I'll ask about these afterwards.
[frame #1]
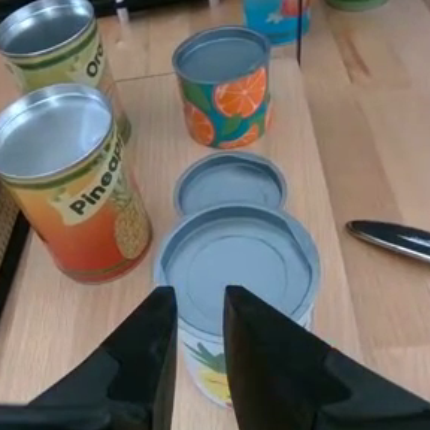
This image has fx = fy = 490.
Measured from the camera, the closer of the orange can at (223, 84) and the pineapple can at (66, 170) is the pineapple can.
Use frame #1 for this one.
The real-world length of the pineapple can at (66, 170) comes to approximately 4.5 inches.
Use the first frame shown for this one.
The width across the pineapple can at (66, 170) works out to 2.3 inches.
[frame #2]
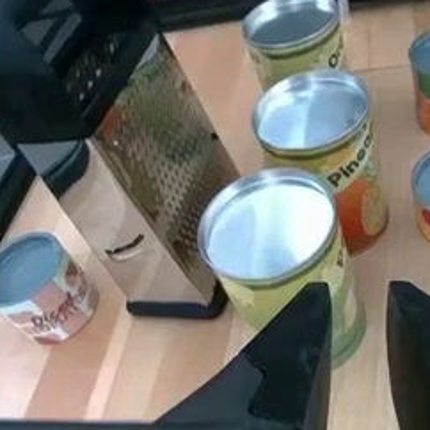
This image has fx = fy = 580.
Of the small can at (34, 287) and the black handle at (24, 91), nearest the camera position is the black handle.
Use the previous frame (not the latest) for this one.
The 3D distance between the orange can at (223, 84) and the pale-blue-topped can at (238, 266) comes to 5.8 inches.
